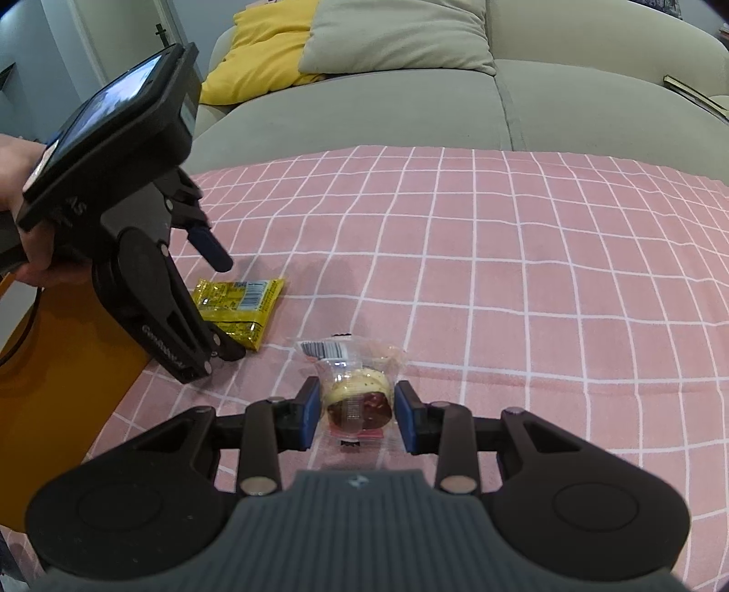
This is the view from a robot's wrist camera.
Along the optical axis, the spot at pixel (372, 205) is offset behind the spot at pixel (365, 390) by 7.0 in.
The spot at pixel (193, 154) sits 23.3 in from the camera.
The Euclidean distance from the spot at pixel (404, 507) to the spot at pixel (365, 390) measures 3.1 in.
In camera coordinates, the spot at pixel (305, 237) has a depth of 11.7 in.
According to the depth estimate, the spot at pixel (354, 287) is 9.7 in from the camera.
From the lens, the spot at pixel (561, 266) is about 8.5 in away.
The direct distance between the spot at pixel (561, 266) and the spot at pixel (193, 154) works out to 26.8 in.
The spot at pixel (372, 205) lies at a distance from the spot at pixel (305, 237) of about 2.7 in.
